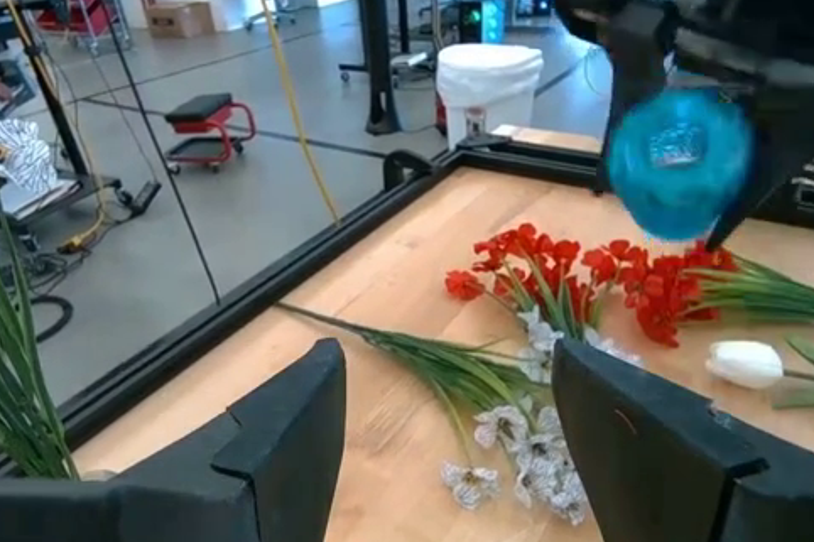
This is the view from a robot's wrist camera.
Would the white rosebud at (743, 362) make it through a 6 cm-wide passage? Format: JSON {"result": true}
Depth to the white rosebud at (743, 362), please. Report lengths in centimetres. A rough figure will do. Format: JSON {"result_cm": 38}
